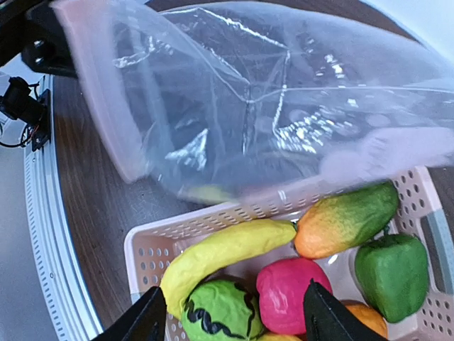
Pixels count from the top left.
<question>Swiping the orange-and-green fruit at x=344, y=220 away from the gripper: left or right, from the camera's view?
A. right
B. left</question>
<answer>A. right</answer>
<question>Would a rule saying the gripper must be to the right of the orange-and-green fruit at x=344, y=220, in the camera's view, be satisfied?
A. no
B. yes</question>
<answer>A. no</answer>
